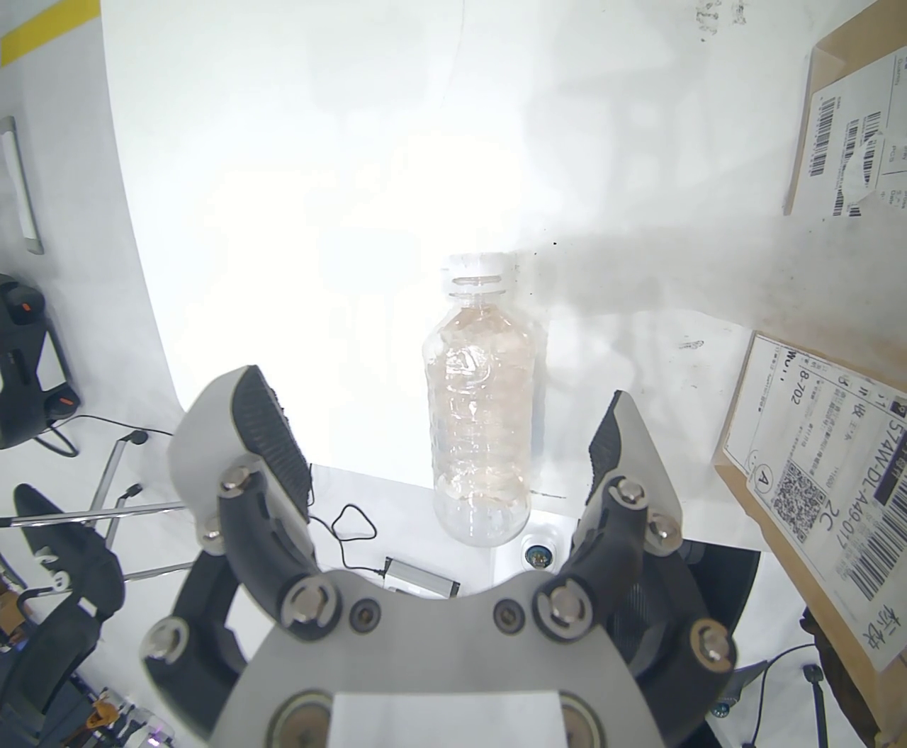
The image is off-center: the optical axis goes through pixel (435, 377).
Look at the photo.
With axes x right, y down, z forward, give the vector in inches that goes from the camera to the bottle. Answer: (0.8, -0.5, 7.5)
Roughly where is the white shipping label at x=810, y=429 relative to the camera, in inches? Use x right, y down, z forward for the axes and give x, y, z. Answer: (6.9, 1.0, 5.8)
